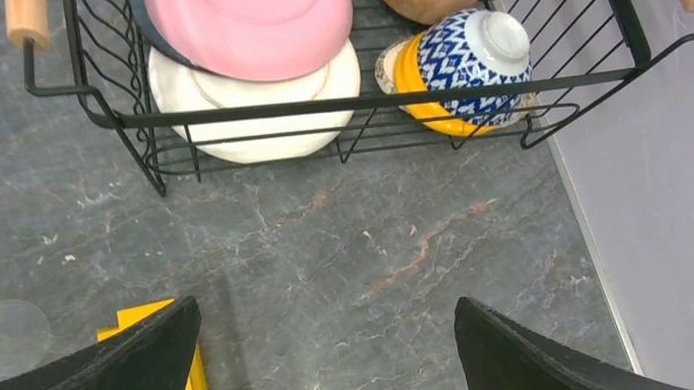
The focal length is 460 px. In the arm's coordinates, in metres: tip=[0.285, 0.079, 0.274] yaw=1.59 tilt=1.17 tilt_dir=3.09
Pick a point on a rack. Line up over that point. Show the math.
Rack: pixel (108, 50)
Spot straight below the gripper: (285, 355)
Error right in the image: about -0.174 m
Error up in the image: about 0.280 m
Image right, in the arm's axes = (cos(yaw), sin(yaw)) = (cos(1.59), sin(1.59)) = (-0.019, 1.000)
Image up, in the arm's axes = (-sin(yaw), cos(yaw)) = (-1.000, -0.019)
Move = error right * image right + error up * image up = -0.174 * (-0.019, 1.000) + 0.280 * (-1.000, -0.019) = (-0.277, -0.179) m
Target = tip + move = (0.285, 0.079) + (-0.277, -0.179) = (0.008, -0.100) m
Distance to move = sqrt((-0.277)^2 + (-0.179)^2) = 0.330 m
Lined up before moving (within 0.02 m)? 0.330 >= 0.02, so no
